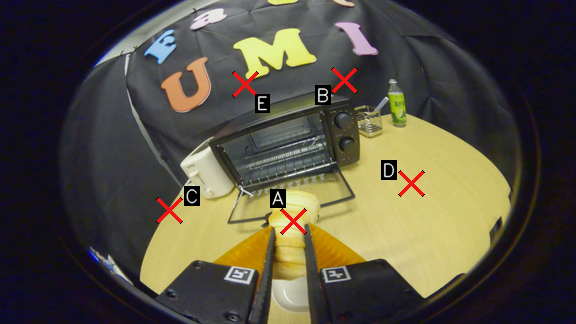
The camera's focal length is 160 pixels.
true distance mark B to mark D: 0.631 metres
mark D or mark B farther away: Mark B
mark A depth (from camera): 0.130 metres
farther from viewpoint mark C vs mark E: Mark E
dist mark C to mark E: 0.734 metres
